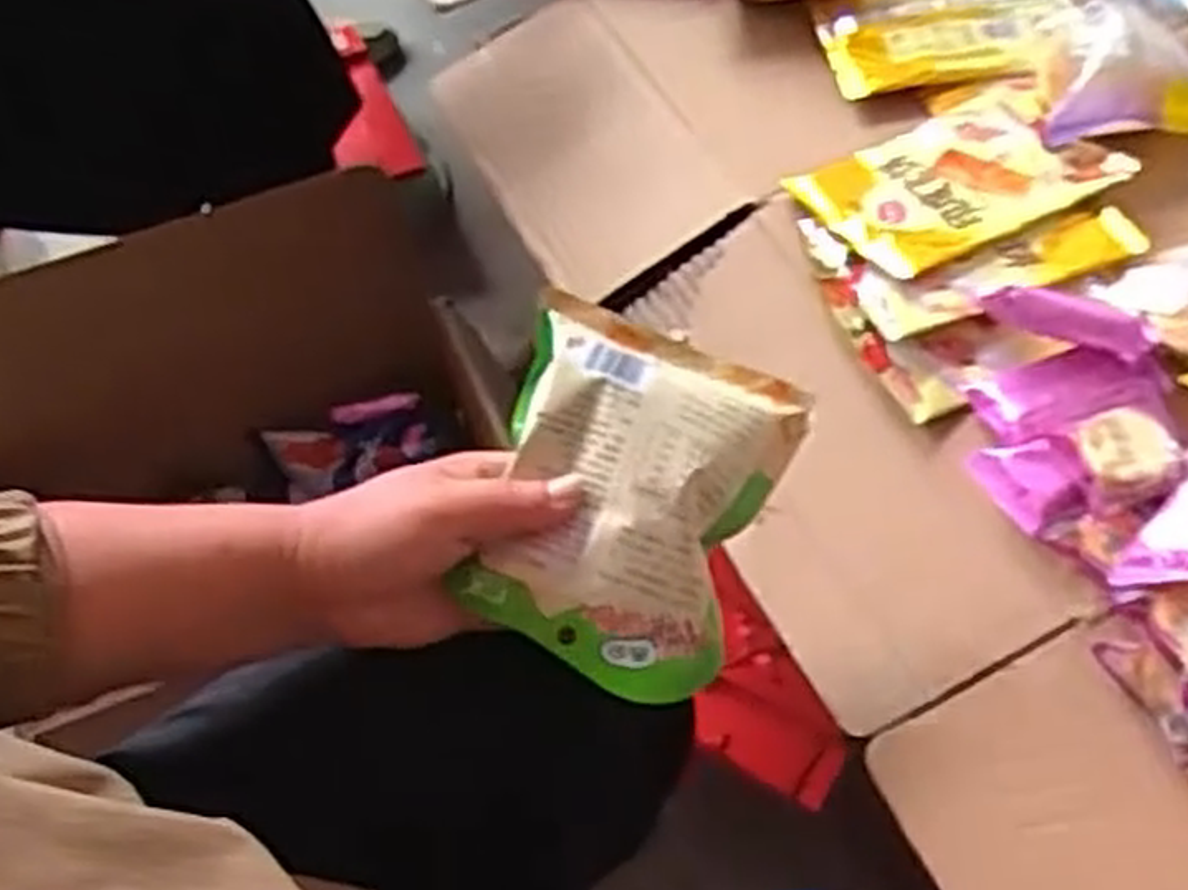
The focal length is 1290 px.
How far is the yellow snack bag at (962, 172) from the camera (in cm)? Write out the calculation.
Opposite edges: (785, 190), (1139, 163)
True span: about 19.0 cm
Span in pixels = sqrt((1139 - 785)^2 + (190 - 163)^2) = 355 px
Depth = focal length * true span / span in pixels = 1290 * 19.0 / 355 = 69.0 cm
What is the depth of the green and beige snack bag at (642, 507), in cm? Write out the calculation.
Opposite edges: (688, 345), (571, 669)
True span: about 14.6 cm
Span in pixels = sqrt((688 - 571)^2 + (669 - 345)^2) = 344 px
Depth = focal length * true span / span in pixels = 1290 * 14.6 / 344 = 54.8 cm
